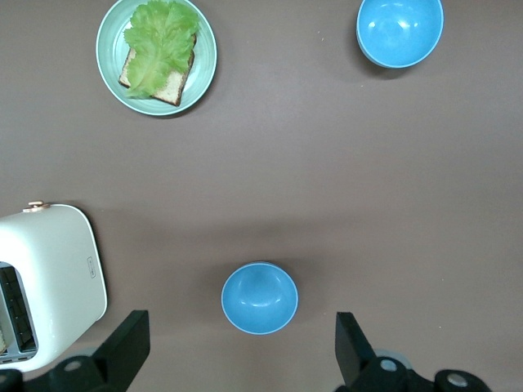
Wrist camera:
Prompt: After mirroring the image left-to-right, on which side of the gripper, left or right, would the white toaster sit?
Response: right

Prompt: Sliding the white toaster straight sideways out of the frame, which way is the longer trip, left or right?
Response: right

